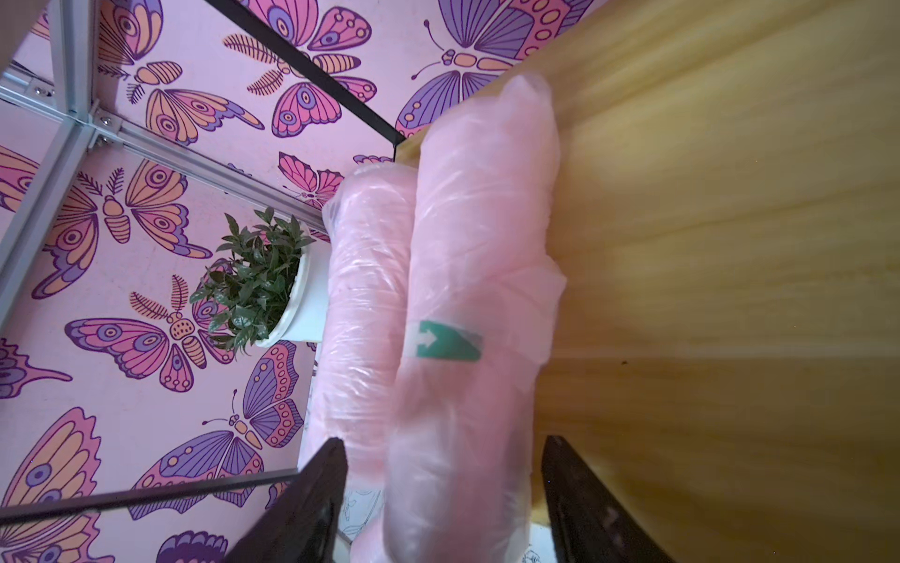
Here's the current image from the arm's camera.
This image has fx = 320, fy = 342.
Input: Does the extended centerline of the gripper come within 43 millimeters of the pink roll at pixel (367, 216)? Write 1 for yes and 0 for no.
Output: 0
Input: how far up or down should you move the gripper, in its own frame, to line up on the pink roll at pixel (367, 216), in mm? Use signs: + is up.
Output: 44
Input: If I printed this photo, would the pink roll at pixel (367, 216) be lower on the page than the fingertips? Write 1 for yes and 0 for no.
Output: 0
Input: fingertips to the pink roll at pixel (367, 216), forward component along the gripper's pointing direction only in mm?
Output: 84
